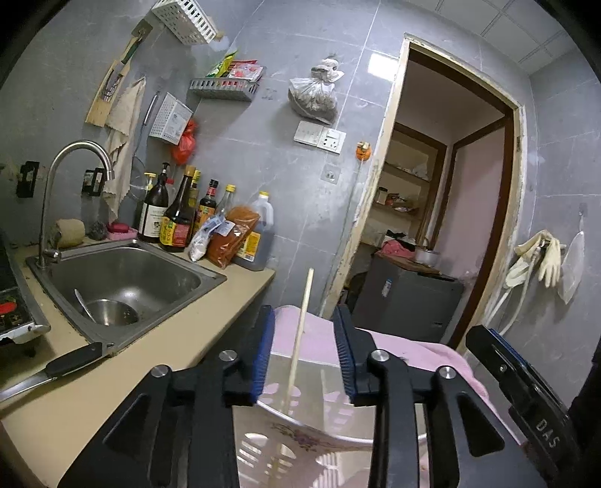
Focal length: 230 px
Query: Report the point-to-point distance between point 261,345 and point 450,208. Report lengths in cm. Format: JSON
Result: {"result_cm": 202.9}
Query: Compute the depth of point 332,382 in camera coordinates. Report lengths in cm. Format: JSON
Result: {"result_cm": 16.9}
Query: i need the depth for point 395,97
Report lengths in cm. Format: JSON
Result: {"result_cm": 69.6}
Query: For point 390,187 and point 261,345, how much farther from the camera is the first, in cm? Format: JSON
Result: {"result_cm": 193.1}
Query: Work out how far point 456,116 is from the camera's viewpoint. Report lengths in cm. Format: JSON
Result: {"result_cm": 148.4}
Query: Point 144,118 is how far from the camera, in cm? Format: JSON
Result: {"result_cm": 51.9}
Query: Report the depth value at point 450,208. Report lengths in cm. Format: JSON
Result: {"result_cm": 162.2}
